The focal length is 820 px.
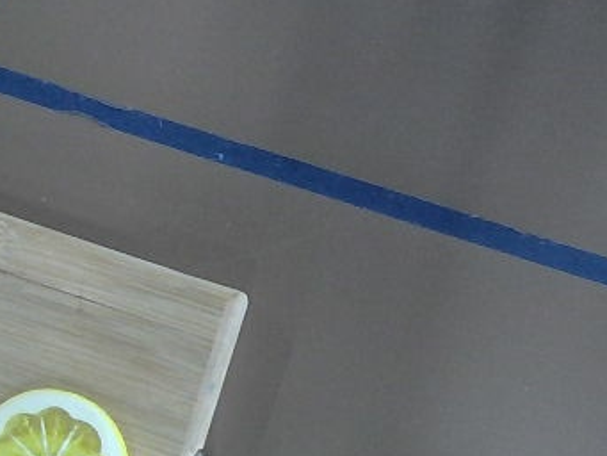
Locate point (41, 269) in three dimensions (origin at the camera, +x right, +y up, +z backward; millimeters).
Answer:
(-96, -16, -317)

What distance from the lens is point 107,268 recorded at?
0.31m

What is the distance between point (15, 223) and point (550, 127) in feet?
0.67

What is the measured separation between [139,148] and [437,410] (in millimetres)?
152

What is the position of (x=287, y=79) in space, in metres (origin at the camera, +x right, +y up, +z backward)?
(-0.006, 0.057, -0.317)

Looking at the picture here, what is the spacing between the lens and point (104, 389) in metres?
0.31

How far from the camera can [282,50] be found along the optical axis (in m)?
0.32

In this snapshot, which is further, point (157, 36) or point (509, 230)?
point (157, 36)

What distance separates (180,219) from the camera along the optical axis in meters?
0.32

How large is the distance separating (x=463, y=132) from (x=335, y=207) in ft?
0.18

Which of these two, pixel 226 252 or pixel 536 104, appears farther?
pixel 226 252

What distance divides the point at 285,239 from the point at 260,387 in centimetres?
5.8

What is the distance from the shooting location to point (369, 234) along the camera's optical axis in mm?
312

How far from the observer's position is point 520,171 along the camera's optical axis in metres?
0.30

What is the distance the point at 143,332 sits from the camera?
1.015 feet

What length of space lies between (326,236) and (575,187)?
0.10 metres

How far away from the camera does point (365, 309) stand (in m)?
0.31

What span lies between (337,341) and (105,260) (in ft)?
0.30

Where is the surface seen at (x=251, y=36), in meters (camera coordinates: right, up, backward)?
(-0.020, 0.073, -0.320)

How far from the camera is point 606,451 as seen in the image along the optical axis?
0.30 meters
